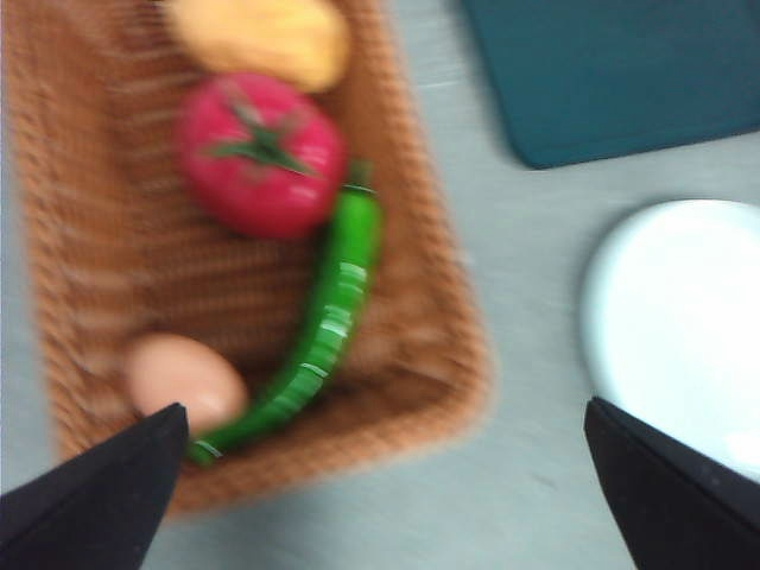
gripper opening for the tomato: 83 mm.
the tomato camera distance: 260 mm.
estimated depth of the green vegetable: 288 mm.
